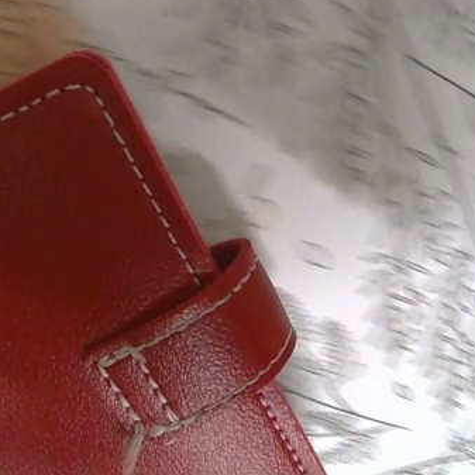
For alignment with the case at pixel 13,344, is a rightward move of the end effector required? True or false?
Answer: False.
